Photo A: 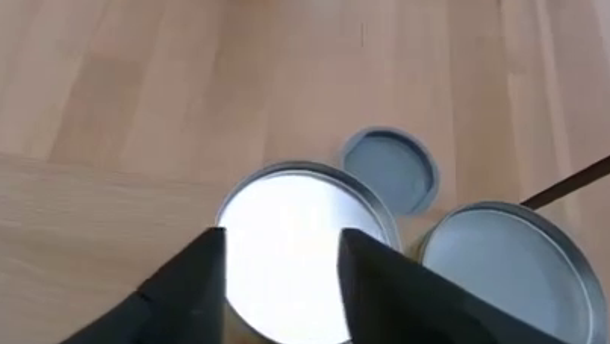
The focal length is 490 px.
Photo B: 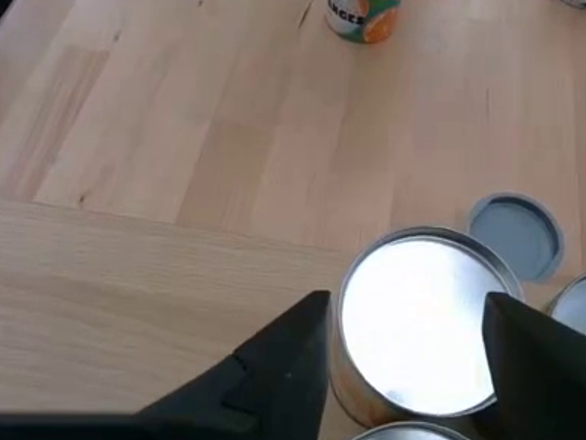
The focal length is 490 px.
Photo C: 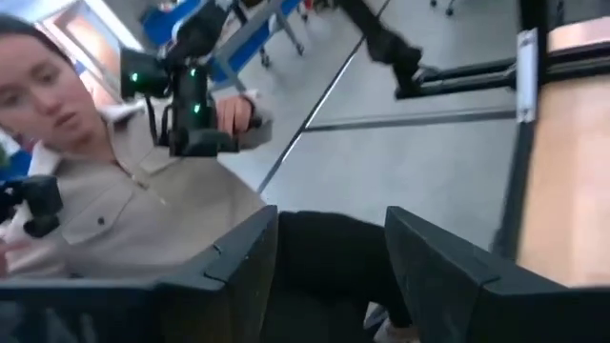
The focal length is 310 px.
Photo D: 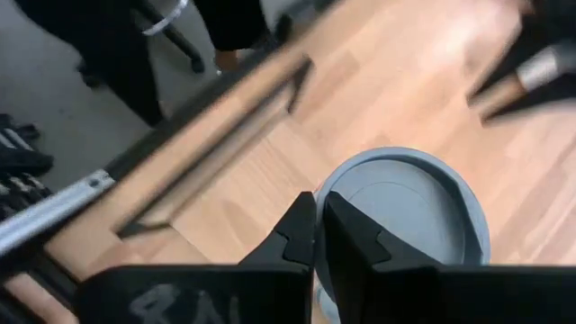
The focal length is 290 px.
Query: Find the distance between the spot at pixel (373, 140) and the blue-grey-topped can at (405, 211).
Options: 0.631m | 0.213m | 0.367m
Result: 0.367m
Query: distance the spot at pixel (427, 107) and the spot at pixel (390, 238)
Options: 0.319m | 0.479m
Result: 0.479m
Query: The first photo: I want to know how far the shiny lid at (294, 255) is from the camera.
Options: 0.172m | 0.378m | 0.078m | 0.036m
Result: 0.172m
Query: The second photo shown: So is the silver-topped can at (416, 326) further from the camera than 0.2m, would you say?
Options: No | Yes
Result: No
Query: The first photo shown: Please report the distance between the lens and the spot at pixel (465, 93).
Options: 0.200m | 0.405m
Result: 0.405m
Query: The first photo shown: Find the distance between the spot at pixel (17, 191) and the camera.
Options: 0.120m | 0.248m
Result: 0.248m
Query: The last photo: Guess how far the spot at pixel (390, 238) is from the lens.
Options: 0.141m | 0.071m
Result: 0.071m
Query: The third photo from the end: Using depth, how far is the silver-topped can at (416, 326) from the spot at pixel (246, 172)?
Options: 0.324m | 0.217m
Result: 0.217m
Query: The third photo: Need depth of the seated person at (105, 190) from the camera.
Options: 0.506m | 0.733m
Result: 0.506m
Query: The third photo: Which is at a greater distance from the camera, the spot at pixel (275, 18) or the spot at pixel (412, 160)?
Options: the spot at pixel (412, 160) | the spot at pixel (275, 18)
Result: the spot at pixel (275, 18)
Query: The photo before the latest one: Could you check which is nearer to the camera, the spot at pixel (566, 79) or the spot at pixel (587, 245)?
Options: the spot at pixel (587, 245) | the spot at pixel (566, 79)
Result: the spot at pixel (587, 245)
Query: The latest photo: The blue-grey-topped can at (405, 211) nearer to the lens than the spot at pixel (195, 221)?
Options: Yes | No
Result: Yes
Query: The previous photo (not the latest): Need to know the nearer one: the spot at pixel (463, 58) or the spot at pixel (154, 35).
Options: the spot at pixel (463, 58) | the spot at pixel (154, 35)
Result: the spot at pixel (463, 58)
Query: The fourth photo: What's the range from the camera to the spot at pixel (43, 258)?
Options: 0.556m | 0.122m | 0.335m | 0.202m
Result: 0.335m
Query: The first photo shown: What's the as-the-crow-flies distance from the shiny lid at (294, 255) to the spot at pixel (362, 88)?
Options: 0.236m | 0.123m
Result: 0.236m
